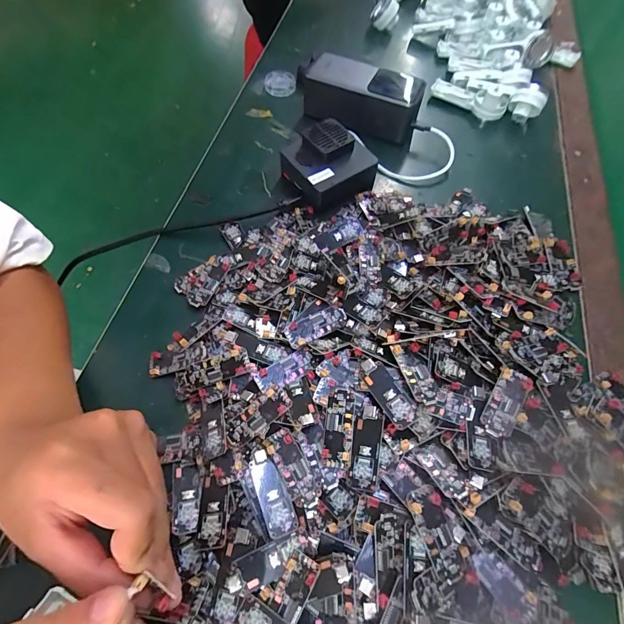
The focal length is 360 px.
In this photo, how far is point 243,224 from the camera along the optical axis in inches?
13.81

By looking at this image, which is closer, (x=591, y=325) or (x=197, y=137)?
(x=591, y=325)

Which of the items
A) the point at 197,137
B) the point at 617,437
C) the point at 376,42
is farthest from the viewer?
the point at 197,137

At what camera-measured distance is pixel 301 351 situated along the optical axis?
275 millimetres

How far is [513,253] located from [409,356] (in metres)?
0.148

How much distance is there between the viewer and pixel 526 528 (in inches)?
8.61

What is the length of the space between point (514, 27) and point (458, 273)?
0.465 m

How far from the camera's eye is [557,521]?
0.222 metres

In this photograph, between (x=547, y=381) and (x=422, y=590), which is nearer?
(x=422, y=590)

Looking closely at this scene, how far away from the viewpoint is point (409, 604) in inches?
7.87

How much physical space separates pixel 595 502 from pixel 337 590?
6.84 inches

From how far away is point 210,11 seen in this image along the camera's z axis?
224.4 centimetres

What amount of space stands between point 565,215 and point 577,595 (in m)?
0.344

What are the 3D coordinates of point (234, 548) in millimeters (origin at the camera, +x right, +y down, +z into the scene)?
(-47, 144, 219)

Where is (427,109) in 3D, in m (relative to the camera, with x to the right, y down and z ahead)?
(0.152, -0.267, 0.473)

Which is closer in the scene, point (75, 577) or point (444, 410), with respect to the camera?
point (75, 577)

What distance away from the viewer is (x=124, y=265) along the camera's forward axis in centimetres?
110.9

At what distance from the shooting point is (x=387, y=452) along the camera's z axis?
0.765 ft

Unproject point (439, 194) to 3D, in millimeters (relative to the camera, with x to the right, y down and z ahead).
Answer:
(144, -133, 406)

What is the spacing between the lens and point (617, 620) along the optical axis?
22.2 centimetres

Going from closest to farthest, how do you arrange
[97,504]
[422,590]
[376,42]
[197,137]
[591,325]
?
[97,504]
[422,590]
[591,325]
[376,42]
[197,137]

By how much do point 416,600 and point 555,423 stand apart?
141mm

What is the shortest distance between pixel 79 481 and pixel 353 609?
163mm
